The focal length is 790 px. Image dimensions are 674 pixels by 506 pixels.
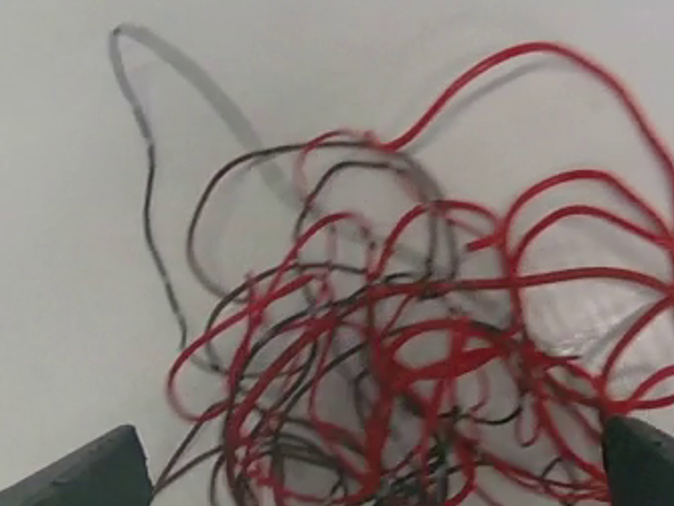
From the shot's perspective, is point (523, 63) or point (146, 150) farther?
point (146, 150)

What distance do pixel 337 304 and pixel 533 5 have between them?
4.38 inches

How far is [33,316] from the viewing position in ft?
0.890

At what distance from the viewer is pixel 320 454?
245 millimetres

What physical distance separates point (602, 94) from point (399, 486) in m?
0.136

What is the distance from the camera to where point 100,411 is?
0.861 ft

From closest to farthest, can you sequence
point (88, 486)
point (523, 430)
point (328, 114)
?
point (88, 486)
point (523, 430)
point (328, 114)

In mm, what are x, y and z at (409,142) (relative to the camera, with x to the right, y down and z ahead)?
(23, -34, 253)

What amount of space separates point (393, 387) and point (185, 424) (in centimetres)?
7.0

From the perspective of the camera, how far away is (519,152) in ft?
0.807

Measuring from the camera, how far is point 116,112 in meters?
0.275

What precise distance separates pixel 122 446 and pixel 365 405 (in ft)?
0.392

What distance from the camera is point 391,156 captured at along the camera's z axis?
0.254 meters

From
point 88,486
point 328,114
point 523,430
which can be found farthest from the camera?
point 328,114

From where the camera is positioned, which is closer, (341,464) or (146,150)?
(341,464)

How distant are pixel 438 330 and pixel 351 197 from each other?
51 mm

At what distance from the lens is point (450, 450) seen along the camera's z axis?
0.237 meters

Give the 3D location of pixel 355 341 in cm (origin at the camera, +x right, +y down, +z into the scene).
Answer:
(0.6, 2.8, 24.6)

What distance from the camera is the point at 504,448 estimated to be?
0.234m

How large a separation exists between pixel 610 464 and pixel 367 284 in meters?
0.118

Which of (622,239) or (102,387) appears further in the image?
(102,387)

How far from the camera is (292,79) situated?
26.4 centimetres

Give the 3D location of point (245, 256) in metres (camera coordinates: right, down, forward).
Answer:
(-0.029, 0.001, 0.259)
